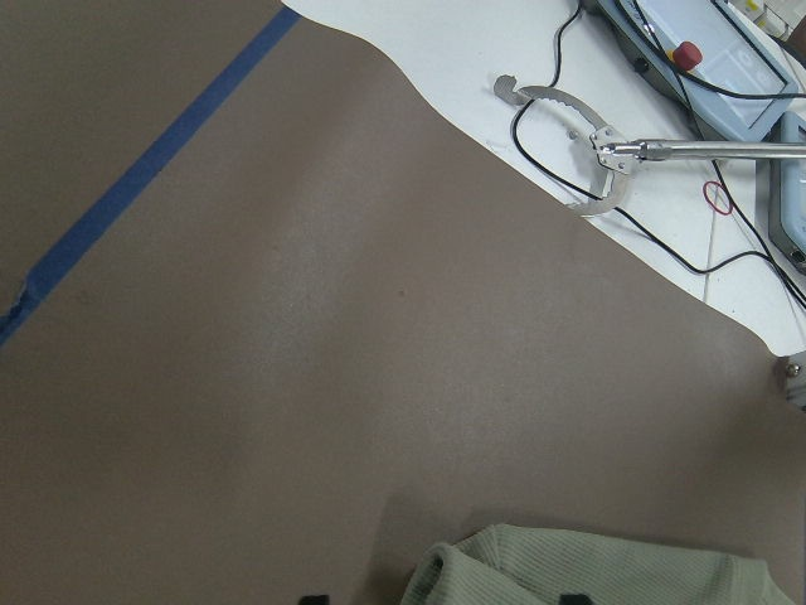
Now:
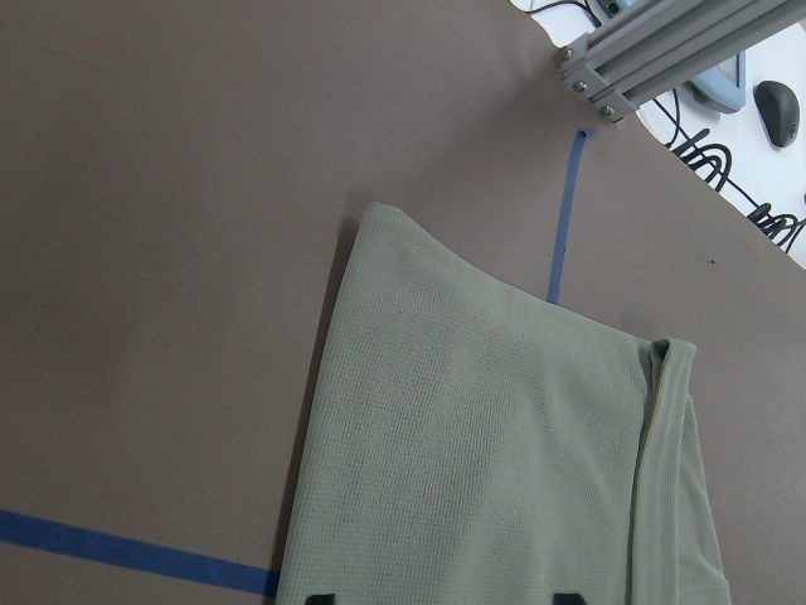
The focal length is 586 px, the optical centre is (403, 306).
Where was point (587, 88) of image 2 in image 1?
out of view
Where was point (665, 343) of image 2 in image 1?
out of view
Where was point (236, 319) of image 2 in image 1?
out of view
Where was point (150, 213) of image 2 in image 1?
out of view
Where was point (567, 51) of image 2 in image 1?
[792, 365]
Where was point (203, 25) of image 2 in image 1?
[393, 404]
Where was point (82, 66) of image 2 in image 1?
[259, 483]
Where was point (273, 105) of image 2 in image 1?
[465, 494]
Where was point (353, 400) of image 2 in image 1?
out of view
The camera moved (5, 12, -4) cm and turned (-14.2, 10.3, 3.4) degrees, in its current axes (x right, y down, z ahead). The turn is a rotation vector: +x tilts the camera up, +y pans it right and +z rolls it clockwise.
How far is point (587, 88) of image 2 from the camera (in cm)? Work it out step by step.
In image 1: out of view, so can't triangulate
Depth ≈ 44.3 cm
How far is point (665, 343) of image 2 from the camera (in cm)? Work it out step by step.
In image 1: out of view, so can't triangulate
Depth ≈ 44.0 cm
